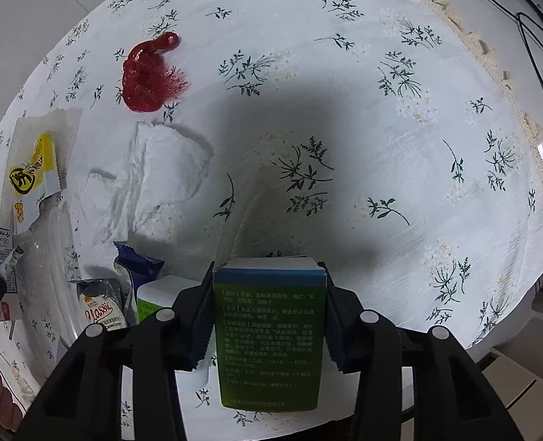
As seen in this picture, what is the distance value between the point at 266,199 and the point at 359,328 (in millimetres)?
95

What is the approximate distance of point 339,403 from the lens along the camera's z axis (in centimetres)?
13.7

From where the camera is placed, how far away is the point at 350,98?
143mm

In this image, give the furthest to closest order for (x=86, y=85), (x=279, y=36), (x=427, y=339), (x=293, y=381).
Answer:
1. (x=86, y=85)
2. (x=279, y=36)
3. (x=293, y=381)
4. (x=427, y=339)

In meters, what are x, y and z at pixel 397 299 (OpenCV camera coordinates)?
(0.078, 0.050, 0.135)

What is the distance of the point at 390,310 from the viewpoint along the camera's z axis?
0.136m

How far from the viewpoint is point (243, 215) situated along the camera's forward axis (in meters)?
0.150

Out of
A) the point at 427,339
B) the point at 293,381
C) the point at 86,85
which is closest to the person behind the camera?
the point at 427,339

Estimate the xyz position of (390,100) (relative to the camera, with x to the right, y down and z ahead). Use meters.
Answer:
(0.081, -0.080, 0.139)

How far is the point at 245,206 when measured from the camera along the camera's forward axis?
0.492ft

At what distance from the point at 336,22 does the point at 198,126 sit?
13.8cm

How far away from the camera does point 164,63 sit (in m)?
0.162

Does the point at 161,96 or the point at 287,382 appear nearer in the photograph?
the point at 287,382

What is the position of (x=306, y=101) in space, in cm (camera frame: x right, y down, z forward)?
(2.3, -7.7, 14.7)

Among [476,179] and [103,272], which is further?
[103,272]

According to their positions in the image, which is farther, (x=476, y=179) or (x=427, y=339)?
(x=476, y=179)

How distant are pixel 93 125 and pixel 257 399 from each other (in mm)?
243

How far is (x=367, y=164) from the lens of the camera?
141 millimetres

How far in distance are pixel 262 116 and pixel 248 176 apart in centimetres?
4.1

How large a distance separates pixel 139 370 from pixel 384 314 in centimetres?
13.8

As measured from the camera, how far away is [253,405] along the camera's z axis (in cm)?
9.4

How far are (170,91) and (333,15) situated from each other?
0.145m

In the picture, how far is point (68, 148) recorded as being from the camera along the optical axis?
0.175 m
